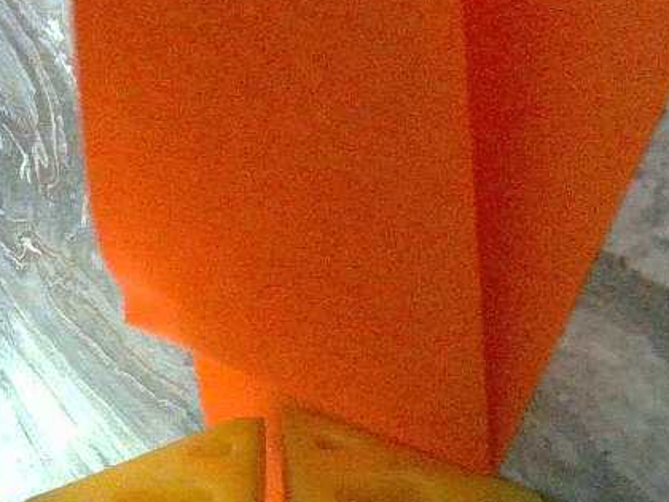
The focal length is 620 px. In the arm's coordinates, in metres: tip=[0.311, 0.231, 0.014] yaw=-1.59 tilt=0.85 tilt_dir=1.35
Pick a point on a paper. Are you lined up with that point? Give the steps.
Paper: at (284, 112)
Spot straight below the gripper: (297, 432)
Offset right in the picture ≈ 0.001 m
Offset up in the picture ≈ 0.049 m
Picture right, in the arm's axes = (cos(yaw), sin(yaw)) = (cos(-1.59), sin(-1.59)) = (-0.019, -1.000)
Picture up, in the arm's axes = (-sin(yaw), cos(yaw)) = (1.000, -0.019)
Move = offset right × picture right + offset up × picture up = 0.001 × (-0.019, -1.000) + 0.049 × (1.000, -0.019) = (0.049, -0.002) m
Goal = tip + move = (0.311, 0.231) + (0.049, -0.002) = (0.360, 0.229) m
Length of the move = √(0.049² + (-0.002)²) = 0.049 m
Lined up (within 0.02 m)? 0.049 ≥ 0.02, so no
